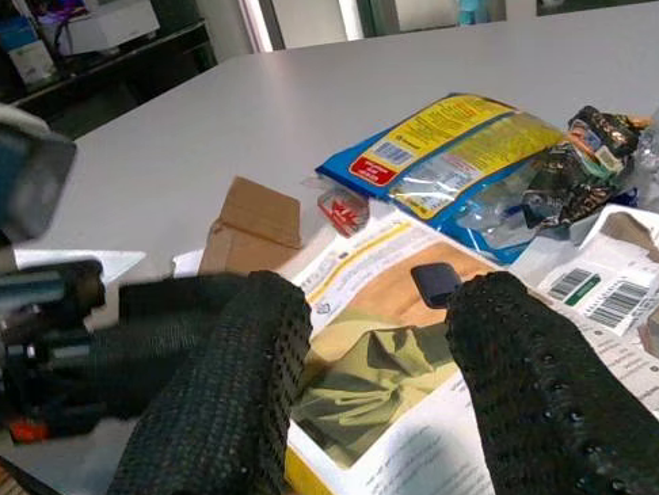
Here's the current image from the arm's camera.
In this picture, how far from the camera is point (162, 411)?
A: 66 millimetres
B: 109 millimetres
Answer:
A
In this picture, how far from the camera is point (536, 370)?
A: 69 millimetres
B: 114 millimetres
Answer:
A
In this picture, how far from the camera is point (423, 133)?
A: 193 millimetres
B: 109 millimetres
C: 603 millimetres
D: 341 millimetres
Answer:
D
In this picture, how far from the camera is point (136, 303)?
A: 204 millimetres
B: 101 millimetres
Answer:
A
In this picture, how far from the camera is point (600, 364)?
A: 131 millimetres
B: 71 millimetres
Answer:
B
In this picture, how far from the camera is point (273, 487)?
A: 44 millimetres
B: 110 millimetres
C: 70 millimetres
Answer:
C
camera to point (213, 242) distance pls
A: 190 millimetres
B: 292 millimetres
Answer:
B
